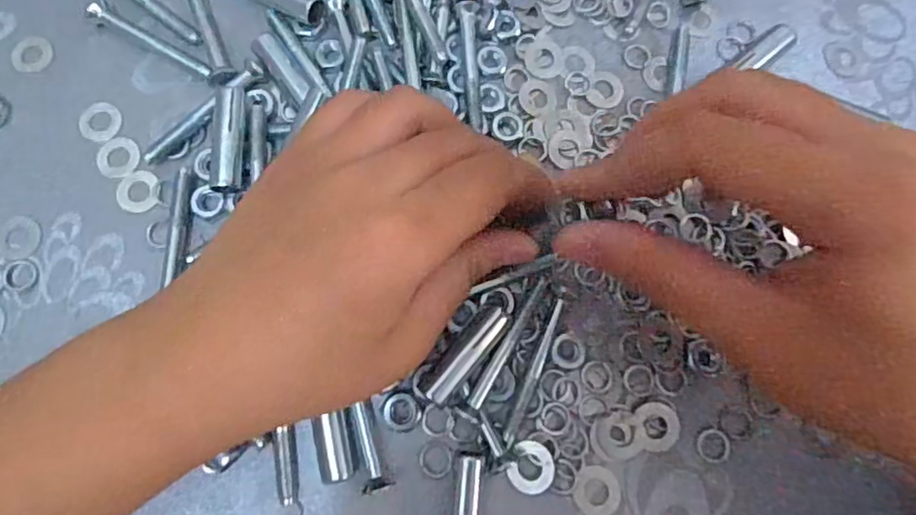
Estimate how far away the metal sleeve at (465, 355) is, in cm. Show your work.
Endpoints: (506, 307), (426, 403)
Actual span ≈ 4.3 cm
Span in the image = √((506 - 426)² + (403 - 307)²) = 125 px
Focal length ≈ 610 px
Depth = focal length · actual span / span in the image = 610 · 4.3 / 125 = 21.0 cm
